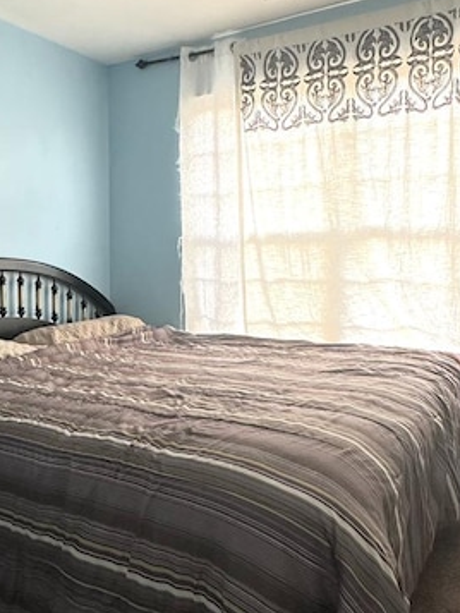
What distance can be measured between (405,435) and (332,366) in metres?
0.77

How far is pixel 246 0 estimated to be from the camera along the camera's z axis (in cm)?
315

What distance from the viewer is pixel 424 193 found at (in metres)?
3.12

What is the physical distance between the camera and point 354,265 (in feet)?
10.8

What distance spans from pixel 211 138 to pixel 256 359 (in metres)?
1.51

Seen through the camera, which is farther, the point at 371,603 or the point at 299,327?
the point at 299,327

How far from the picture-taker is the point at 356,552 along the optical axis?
1.16m

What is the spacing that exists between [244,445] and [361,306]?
1.96m

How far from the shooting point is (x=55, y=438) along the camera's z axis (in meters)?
1.58

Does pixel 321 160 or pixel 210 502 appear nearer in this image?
pixel 210 502

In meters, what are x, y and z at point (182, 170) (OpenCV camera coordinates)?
(-0.30, -0.81, 3.66)

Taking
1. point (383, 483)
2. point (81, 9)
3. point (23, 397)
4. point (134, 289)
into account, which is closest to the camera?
point (383, 483)

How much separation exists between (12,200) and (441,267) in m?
2.23

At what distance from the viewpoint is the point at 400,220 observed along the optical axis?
10.4ft

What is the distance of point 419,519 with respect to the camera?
1733 mm

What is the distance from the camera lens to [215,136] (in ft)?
11.6

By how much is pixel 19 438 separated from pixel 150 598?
57cm

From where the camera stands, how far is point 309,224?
11.1ft

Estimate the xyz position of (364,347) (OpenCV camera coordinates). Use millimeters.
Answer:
(583, 187, 2873)

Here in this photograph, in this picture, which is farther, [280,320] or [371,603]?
[280,320]

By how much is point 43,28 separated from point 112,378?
217cm

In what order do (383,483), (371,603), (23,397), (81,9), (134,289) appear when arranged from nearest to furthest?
1. (371,603)
2. (383,483)
3. (23,397)
4. (81,9)
5. (134,289)

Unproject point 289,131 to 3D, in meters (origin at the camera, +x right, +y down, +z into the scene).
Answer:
(0.29, -0.94, 3.38)
